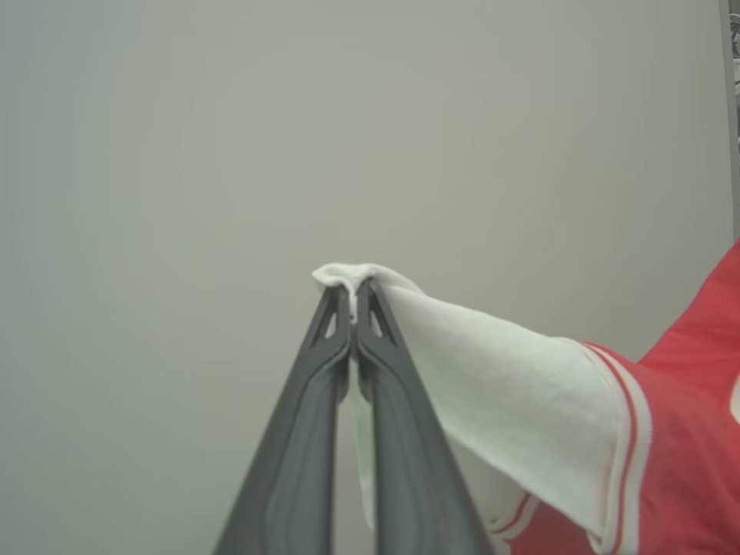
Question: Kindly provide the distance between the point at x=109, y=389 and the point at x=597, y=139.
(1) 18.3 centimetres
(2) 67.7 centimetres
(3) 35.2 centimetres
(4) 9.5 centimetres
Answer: 2

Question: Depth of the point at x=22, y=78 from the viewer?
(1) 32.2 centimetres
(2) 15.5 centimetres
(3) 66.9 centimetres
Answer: 1

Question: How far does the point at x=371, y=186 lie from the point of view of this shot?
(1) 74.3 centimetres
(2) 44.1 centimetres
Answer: 2

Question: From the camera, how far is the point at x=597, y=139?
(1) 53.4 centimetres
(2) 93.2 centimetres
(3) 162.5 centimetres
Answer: 1

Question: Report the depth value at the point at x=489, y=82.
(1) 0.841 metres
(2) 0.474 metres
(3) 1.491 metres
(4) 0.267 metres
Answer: 2

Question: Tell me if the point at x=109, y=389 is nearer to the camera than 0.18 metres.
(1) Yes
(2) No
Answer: 2

